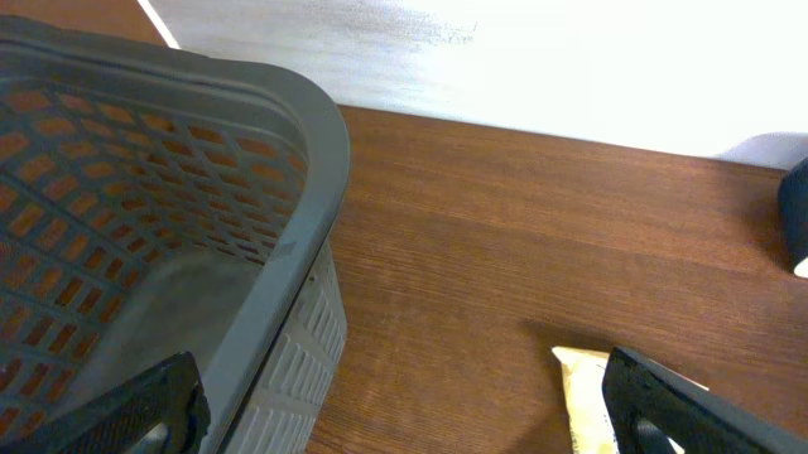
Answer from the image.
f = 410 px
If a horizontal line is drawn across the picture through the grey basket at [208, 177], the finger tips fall below it.
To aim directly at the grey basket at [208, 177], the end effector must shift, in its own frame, down.
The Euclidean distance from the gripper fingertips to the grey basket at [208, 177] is 25.7 cm.
